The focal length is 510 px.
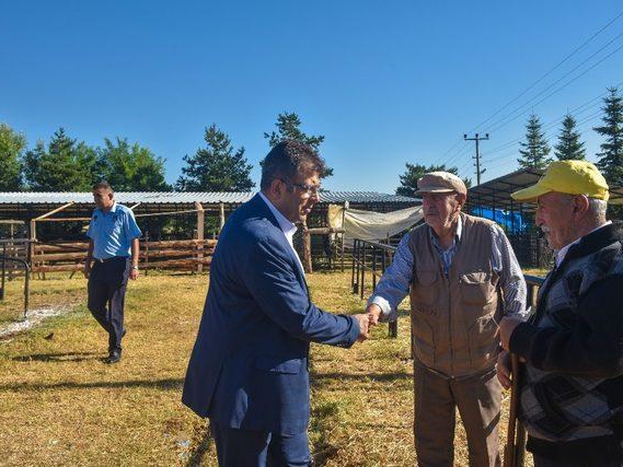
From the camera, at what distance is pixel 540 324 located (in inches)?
69.8

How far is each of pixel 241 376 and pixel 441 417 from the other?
1296 mm

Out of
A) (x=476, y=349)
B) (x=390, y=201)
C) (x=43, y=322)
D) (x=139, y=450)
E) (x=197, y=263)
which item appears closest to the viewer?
(x=476, y=349)

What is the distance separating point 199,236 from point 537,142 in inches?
2209

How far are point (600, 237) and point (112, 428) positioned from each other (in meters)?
3.89

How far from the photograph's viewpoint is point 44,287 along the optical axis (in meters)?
13.5

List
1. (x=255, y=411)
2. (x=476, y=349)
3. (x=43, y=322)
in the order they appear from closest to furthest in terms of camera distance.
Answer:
(x=255, y=411) < (x=476, y=349) < (x=43, y=322)

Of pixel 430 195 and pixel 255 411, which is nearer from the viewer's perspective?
pixel 255 411

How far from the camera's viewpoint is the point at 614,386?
5.07 ft

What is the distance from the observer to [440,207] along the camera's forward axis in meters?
2.74

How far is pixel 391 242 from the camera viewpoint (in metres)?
21.5

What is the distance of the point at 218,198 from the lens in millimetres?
24472

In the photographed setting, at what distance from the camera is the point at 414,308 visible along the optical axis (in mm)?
2874

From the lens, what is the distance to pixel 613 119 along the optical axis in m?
35.7

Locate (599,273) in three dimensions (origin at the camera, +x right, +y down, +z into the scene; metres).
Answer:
(0.87, 0.12, 1.52)

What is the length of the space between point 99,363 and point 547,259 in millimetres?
17713

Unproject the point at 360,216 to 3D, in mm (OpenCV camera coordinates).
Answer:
(1862, -660, 19222)

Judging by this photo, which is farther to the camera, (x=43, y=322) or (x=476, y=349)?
(x=43, y=322)

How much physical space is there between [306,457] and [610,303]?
144cm

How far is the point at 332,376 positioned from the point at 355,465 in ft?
6.45

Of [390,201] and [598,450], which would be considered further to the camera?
[390,201]

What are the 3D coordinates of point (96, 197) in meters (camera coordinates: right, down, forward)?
(-2.51, -0.42, 6.07)

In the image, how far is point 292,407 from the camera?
2100 millimetres
